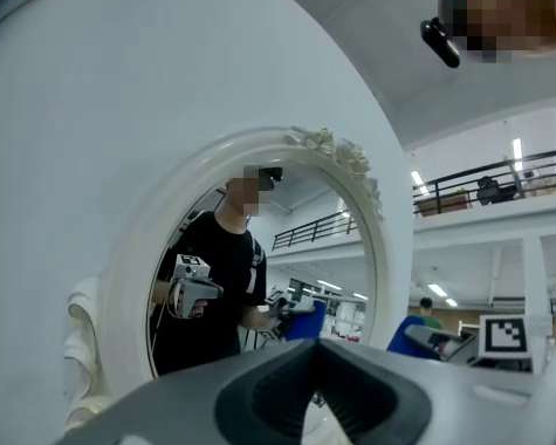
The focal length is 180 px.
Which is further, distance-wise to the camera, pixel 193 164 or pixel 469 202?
pixel 469 202

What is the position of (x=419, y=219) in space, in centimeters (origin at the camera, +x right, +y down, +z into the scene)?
(221.7, -12.2, 225.8)

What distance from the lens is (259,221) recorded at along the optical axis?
6116 mm

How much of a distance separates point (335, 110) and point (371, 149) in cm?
18.5

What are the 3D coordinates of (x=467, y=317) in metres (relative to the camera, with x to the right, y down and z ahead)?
(5.772, 2.782, 2.974)

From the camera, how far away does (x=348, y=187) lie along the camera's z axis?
0.40m

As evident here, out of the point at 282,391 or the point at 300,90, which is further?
the point at 300,90

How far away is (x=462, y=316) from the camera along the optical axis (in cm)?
311.5

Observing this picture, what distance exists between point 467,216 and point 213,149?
2.96 m

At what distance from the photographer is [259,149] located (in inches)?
10.67

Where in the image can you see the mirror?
(251,291)

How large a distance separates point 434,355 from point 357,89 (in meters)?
0.90

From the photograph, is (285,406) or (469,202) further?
(469,202)

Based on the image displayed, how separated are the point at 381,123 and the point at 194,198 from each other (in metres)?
0.83

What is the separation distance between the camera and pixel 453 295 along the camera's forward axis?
332.8cm

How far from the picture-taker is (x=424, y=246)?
2059mm

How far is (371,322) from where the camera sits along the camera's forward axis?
35.2cm

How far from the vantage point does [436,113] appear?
8.421 ft
